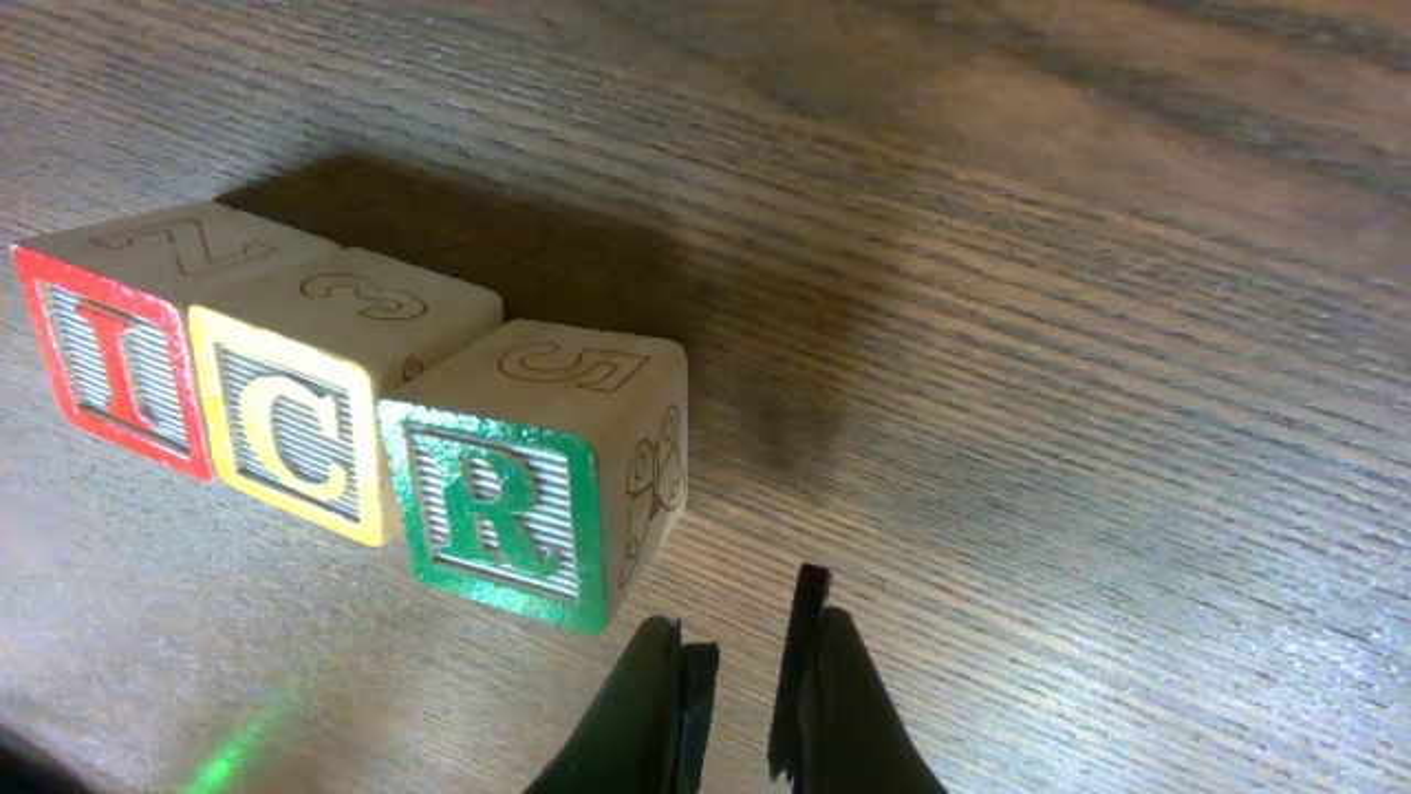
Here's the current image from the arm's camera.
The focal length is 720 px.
1. Pulling the cube at [316, 338] to centre it in the picture: is the leading edge its left or right side?
right
2. If your gaze crosses the photo side to side and lands on the block at [536, 428] earlier than the cube at [316, 338], which edge is it heading toward, right or left?
left
